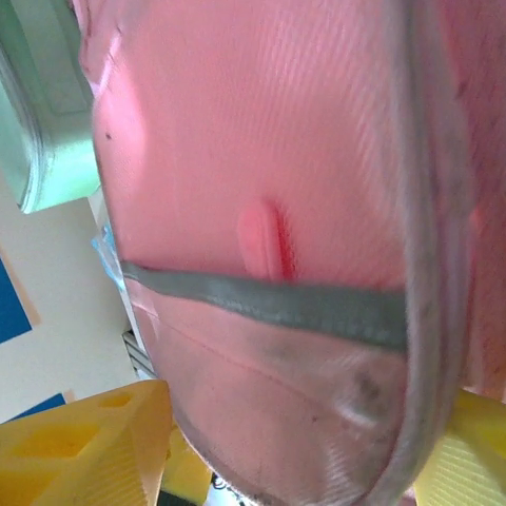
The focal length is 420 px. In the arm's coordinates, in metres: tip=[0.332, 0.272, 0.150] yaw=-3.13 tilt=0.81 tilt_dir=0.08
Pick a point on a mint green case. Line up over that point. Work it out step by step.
Mint green case: pixel (24, 106)
Spot straight below the gripper: (415, 302)
Error right in the picture ≈ -0.388 m
Error up in the picture ≈ 0.009 m
Picture right, in the arm's axes = (cos(yaw), sin(yaw)) = (cos(-3.13), sin(-3.13)) = (-1.000, -0.012)
Picture up, in the arm's axes = (-sin(yaw), cos(yaw)) = (0.012, -1.000)
Move = error right × picture right + error up × picture up = -0.388 × (-1.000, -0.012) + 0.009 × (0.012, -1.000) = (0.388, -0.004) m
Goal = tip + move = (0.332, 0.272) + (0.388, -0.004) = (0.720, 0.268) m
Length of the move = √(0.388² + (-0.004)²) = 0.388 m
Lined up before moving (within 0.02 m)? 0.388 ≥ 0.02, so no
